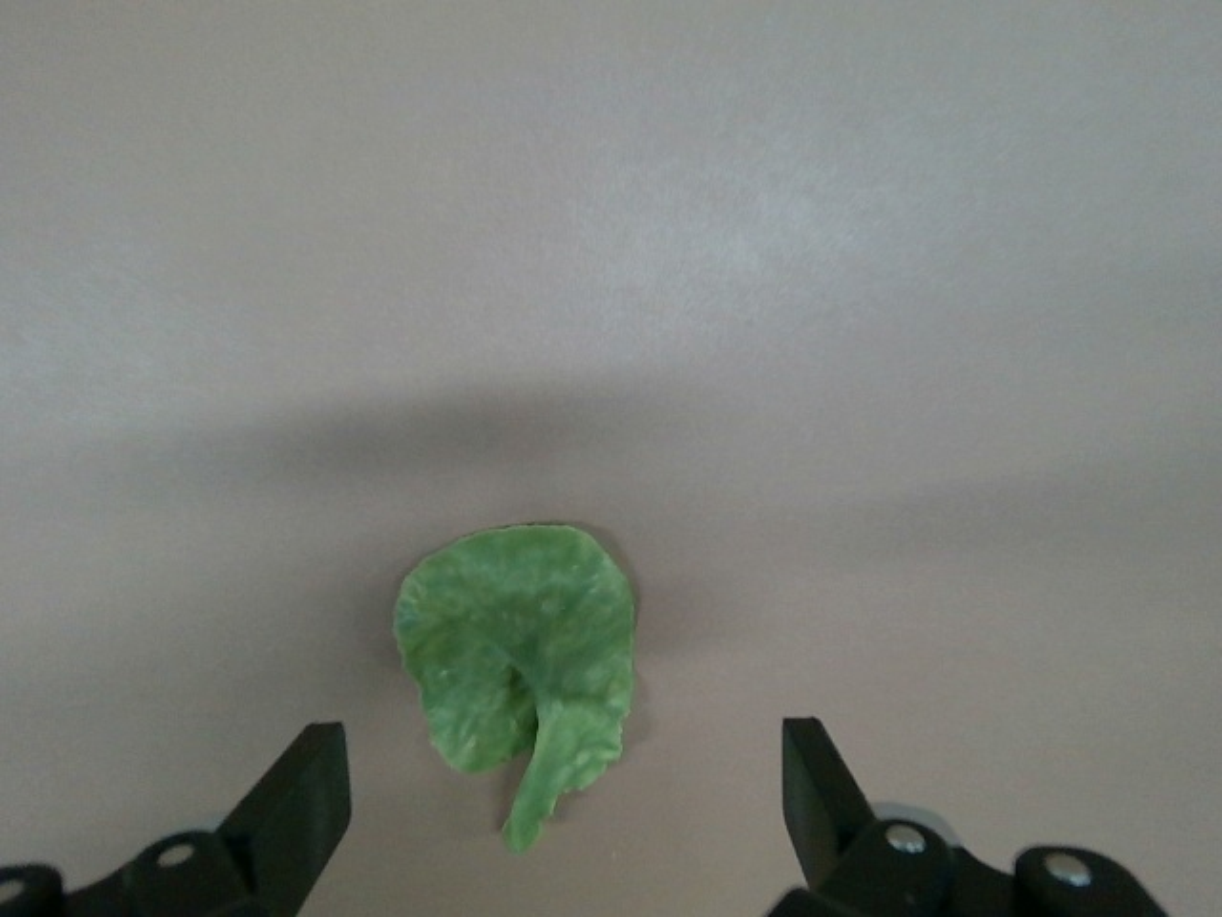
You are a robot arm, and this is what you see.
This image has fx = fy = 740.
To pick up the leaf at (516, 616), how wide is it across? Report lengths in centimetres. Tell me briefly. The span of the leaf at (516, 616) from edge to edge is 10.7 cm.
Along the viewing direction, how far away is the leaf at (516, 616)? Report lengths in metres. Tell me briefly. The depth of the leaf at (516, 616) is 0.303 m.
